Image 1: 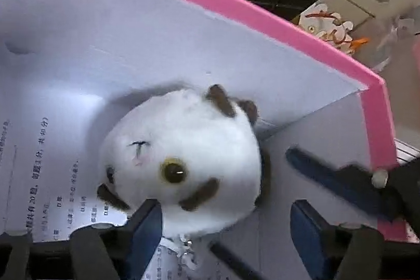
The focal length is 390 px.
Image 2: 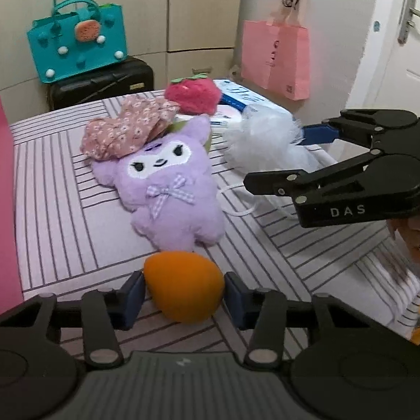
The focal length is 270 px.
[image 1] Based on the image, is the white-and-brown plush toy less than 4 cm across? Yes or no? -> No
